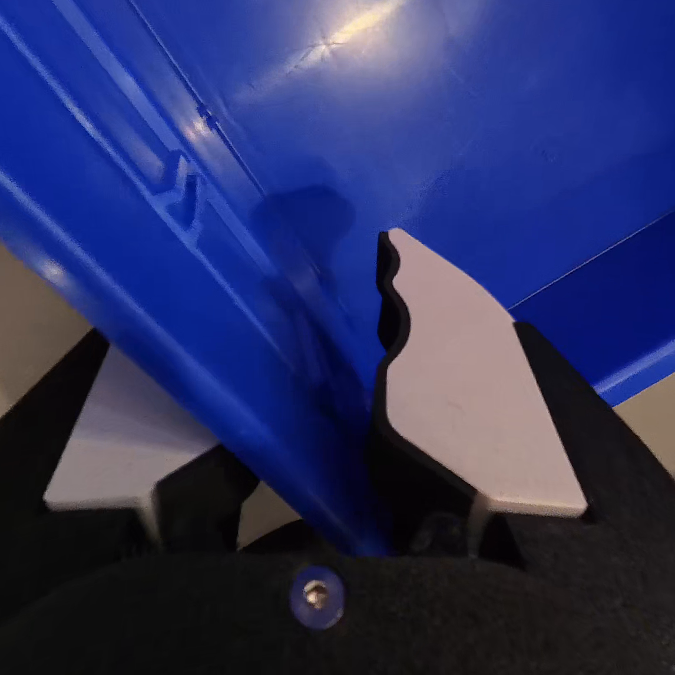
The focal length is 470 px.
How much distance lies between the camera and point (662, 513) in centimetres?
6.8

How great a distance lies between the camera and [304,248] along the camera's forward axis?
160 millimetres

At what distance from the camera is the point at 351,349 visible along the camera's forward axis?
172 millimetres

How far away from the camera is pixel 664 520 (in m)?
0.067

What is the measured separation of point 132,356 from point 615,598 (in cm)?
6.3

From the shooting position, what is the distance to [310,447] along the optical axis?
0.295ft

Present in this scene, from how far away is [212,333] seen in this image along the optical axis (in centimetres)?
7.0

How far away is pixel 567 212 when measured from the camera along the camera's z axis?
18.1 centimetres

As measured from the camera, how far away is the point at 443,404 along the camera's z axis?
79mm

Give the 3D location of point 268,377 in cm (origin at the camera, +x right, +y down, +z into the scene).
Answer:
(-1.2, 0.6, 8.4)

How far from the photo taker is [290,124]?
13.7 cm

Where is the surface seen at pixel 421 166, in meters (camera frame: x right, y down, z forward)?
(0.028, -0.059, 0.156)

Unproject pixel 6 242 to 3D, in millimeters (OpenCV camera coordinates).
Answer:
(-37, -11, 51)
